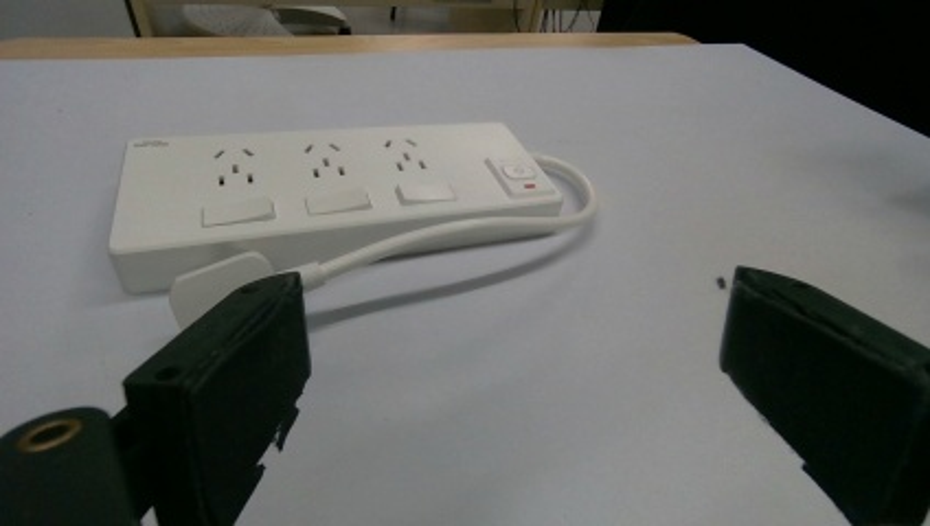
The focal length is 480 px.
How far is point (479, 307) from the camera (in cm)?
22.8
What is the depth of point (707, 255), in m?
0.29
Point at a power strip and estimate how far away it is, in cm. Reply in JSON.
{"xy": [295, 196], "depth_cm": 22.7}
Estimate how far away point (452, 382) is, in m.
0.20
